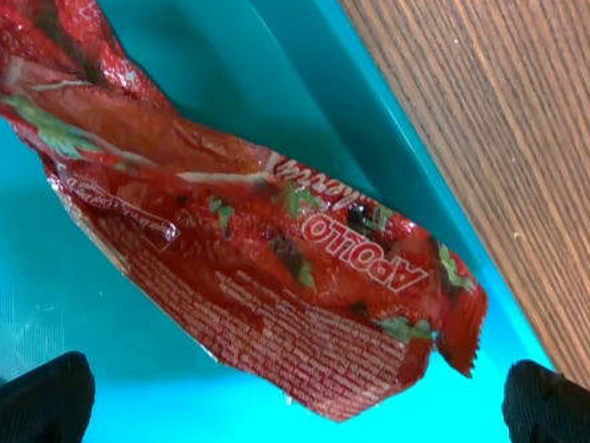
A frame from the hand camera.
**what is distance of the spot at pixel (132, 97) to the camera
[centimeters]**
9.6 centimeters

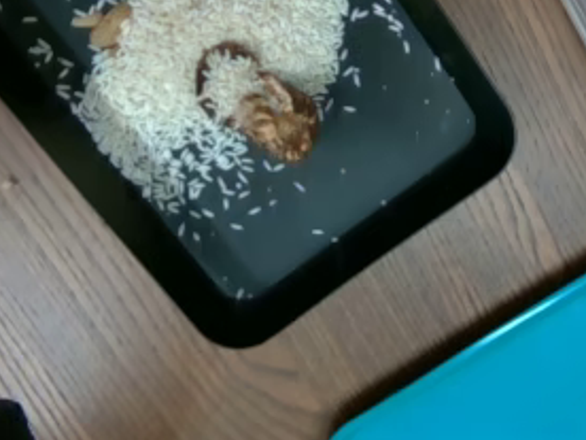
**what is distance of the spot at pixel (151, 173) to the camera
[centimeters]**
36.6 centimeters

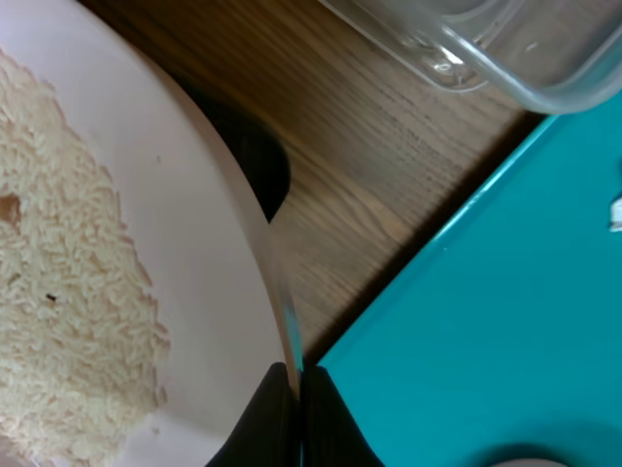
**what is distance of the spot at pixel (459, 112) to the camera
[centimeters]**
22.2 centimeters

